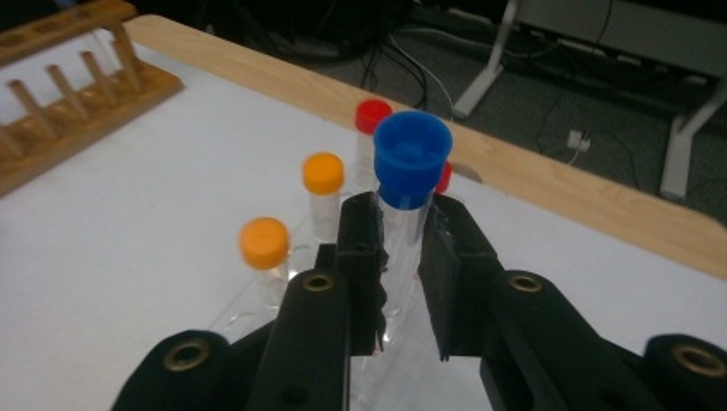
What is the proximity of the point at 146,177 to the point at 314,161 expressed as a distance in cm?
22.9

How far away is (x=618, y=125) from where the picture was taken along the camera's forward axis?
4.591ft

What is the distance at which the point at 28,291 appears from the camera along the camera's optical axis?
262 mm

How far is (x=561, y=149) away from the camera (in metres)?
1.296

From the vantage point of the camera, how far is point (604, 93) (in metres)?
1.537

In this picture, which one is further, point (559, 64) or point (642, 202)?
point (559, 64)

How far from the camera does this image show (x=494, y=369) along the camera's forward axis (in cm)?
7.3

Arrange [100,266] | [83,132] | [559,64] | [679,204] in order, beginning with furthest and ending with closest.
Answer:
[559,64] → [679,204] → [83,132] → [100,266]

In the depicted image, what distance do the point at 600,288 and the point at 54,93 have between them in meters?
0.566

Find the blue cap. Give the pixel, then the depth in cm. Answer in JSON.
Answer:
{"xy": [412, 158], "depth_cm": 7.4}

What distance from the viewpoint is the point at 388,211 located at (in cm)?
8.9

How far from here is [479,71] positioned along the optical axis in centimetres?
161.8

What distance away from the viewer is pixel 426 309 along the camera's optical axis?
0.268 metres

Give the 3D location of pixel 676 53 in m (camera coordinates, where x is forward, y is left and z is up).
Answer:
(1.230, -1.045, 0.508)

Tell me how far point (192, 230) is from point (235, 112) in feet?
0.514

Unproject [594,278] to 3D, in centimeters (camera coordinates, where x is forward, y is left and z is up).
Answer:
(28.9, -18.1, -5.6)

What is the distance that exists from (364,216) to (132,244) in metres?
0.271

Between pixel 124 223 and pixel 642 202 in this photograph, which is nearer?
pixel 124 223
